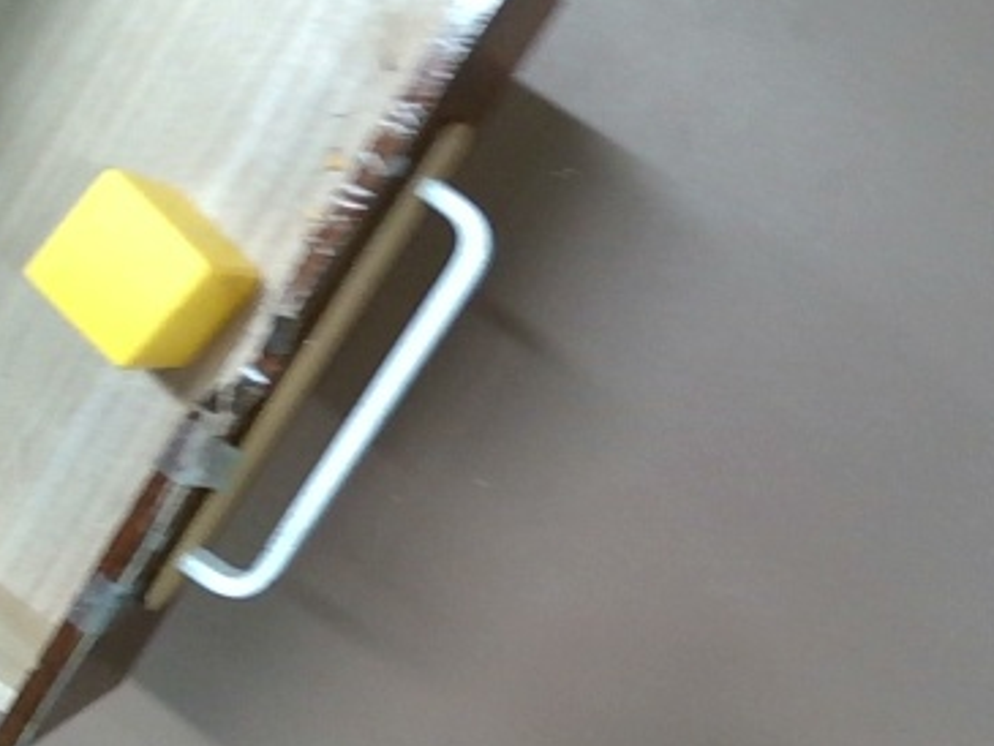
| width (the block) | 6 cm |
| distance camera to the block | 35 cm |
